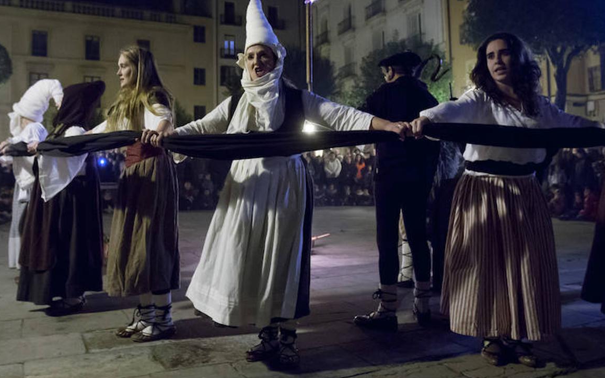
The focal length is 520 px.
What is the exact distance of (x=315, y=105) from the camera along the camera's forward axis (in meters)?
3.21

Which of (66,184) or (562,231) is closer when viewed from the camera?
(66,184)

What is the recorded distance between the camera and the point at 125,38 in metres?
33.9

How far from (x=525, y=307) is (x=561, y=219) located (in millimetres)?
9319

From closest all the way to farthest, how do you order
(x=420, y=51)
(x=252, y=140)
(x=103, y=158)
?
(x=252, y=140) < (x=103, y=158) < (x=420, y=51)

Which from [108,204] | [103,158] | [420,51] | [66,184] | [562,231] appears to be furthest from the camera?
[420,51]

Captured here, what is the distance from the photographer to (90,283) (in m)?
4.08

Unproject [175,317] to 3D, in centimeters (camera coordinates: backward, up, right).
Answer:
(-402, -99, -98)

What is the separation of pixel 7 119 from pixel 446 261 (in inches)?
1387

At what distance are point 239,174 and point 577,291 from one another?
135 inches

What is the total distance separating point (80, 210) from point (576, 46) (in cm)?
2031

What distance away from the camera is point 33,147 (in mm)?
4049

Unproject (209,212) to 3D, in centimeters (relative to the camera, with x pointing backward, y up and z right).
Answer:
(-1364, -62, -244)

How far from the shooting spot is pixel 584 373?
2.90 metres

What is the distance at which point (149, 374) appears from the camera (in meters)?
2.79

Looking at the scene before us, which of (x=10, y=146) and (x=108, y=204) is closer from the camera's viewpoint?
(x=10, y=146)

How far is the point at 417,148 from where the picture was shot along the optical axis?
3.80m

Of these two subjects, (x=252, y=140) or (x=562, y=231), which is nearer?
(x=252, y=140)

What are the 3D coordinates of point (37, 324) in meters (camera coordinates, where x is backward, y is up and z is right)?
(-3.79, -0.99, -1.94)

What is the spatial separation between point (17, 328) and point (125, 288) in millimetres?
987

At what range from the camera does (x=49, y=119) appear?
98.2 feet

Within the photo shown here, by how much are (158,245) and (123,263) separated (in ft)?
0.83

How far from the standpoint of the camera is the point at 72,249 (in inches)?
158
